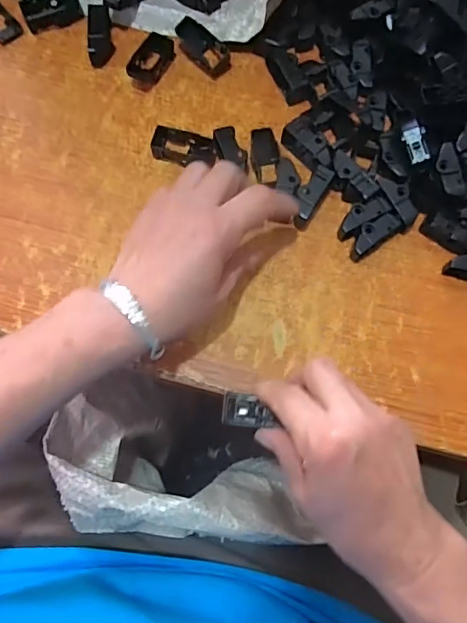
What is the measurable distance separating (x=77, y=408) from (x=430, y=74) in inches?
16.08

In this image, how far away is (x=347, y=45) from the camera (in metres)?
0.434

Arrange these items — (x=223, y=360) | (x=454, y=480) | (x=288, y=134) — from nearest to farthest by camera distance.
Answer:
(x=223, y=360) < (x=288, y=134) < (x=454, y=480)

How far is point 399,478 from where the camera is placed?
28.1 centimetres

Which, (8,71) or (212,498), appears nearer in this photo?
(212,498)

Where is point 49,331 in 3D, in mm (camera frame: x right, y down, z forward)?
(-107, 11, 286)

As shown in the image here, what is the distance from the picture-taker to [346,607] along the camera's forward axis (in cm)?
41.2

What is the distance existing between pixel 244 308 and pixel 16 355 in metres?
0.169

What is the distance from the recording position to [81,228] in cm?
39.3

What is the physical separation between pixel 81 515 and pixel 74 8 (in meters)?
0.432

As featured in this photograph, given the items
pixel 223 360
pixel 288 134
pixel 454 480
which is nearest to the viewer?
pixel 223 360

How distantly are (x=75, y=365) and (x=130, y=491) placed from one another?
0.134 metres

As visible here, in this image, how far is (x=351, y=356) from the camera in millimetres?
375

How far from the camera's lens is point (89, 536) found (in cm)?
39.9

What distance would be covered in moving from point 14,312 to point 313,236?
24.0cm

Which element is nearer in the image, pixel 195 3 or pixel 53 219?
pixel 53 219

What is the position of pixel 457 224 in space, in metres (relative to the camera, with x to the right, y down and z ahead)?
(0.178, -0.070, 0.394)

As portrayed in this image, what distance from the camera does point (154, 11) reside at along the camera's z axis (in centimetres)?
44.6

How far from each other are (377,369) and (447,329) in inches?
2.55

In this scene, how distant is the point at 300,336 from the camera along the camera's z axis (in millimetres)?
378

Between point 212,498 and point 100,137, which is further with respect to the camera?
point 100,137

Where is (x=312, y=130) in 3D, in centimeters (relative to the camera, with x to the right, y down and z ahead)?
(6.6, -15.1, 41.2)

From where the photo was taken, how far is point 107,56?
1.433 ft
